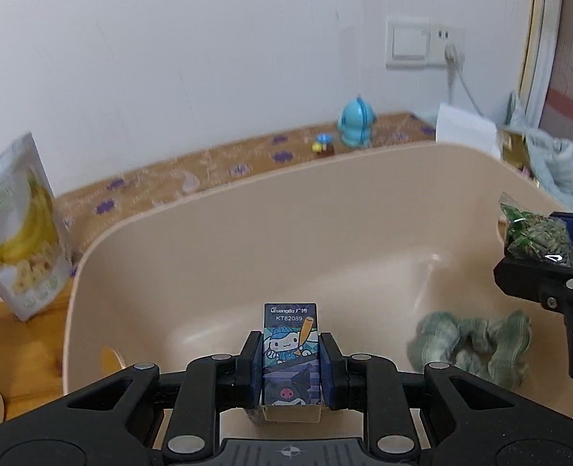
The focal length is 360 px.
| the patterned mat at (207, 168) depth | 0.48 m. |
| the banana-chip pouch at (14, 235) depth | 0.26 m. |
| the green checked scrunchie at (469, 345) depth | 0.23 m. |
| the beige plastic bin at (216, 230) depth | 0.23 m. |
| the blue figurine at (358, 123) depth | 0.47 m. |
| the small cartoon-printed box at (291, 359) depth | 0.13 m. |
